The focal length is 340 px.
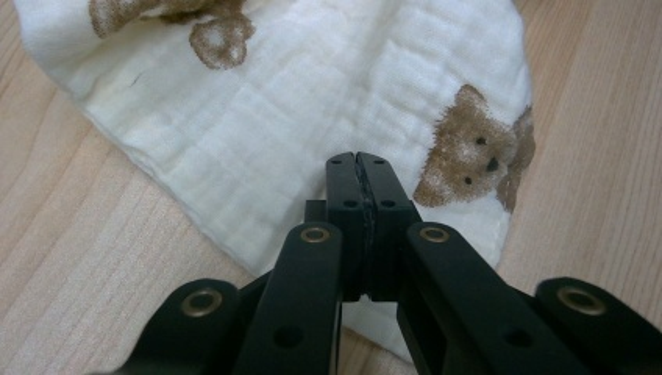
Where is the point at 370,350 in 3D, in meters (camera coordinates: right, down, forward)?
(0.011, 0.045, 0.092)

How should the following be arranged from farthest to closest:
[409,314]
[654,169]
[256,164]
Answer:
[654,169] > [256,164] > [409,314]

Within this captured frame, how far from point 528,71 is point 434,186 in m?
0.07

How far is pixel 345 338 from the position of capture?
0.305 feet

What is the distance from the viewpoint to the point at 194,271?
0.10 m

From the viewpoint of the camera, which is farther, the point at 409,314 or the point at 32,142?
the point at 32,142

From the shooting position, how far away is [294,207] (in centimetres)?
9.6

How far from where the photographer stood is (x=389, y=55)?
10.7cm

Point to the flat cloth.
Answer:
[297,100]

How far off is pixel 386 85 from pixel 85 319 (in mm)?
113

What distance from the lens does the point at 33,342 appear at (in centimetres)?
9.4

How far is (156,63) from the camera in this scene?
101mm

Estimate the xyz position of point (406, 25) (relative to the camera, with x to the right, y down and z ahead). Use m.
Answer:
(0.025, -0.052, 0.108)

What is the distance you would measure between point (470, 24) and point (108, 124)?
124 mm

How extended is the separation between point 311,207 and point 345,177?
1.2 centimetres

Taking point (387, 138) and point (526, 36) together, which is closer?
point (387, 138)

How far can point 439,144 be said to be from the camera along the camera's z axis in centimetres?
10.0

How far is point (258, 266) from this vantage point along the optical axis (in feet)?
0.34
